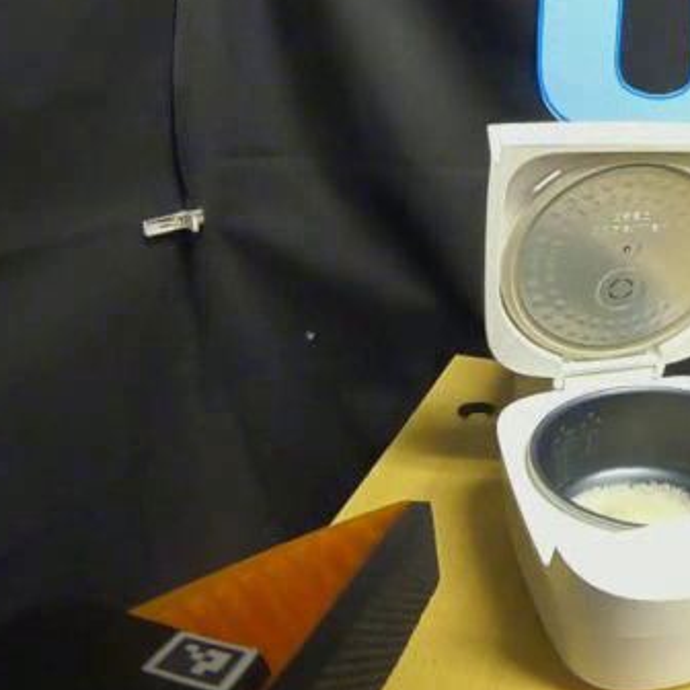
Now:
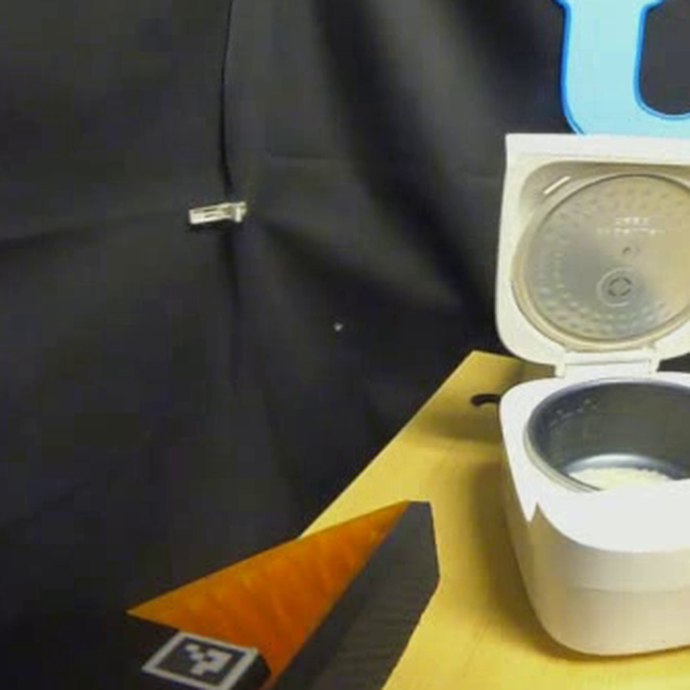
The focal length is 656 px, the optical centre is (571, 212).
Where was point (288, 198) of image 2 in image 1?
[248, 202]
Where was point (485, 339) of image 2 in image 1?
[470, 344]
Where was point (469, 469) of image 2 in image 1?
[465, 488]
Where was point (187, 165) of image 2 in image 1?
[139, 172]
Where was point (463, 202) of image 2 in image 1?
[437, 197]
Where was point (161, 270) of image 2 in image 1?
[119, 287]
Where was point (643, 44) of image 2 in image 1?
[624, 20]
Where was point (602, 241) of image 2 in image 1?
[600, 239]
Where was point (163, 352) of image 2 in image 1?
[130, 374]
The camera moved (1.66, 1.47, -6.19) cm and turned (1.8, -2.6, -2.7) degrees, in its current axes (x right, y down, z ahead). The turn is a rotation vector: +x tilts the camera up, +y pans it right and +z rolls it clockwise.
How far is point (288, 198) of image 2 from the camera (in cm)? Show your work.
Same point in image 1: (248, 202)
Lens distortion: too large to triangulate
Depth ~ 95.7 cm
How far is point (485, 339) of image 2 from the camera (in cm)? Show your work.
Same point in image 1: (470, 344)
Lens distortion: too large to triangulate
Depth ~ 101.8 cm
